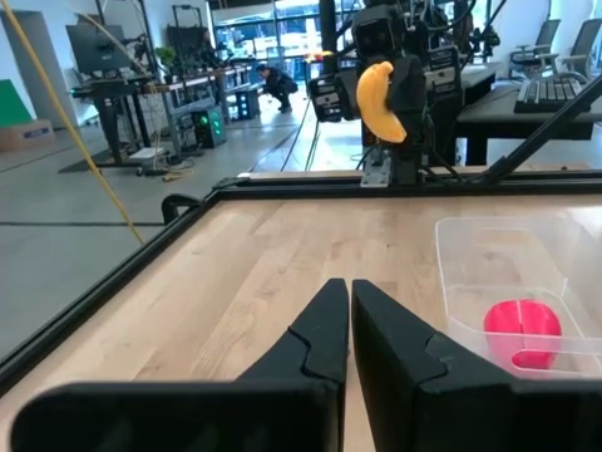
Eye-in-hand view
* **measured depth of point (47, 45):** 522 centimeters
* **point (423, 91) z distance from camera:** 46 centimeters
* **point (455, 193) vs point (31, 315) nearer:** Point (455, 193)
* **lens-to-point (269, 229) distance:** 66 centimeters
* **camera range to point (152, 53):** 418 centimeters
